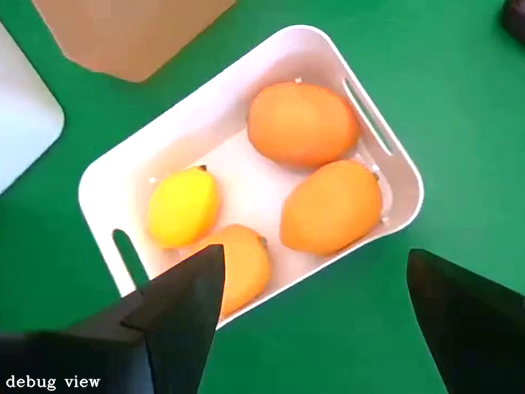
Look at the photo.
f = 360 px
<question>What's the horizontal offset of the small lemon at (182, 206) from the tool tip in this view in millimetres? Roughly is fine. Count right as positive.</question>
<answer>-88</answer>
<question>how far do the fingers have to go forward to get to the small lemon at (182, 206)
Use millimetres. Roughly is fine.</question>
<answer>145</answer>
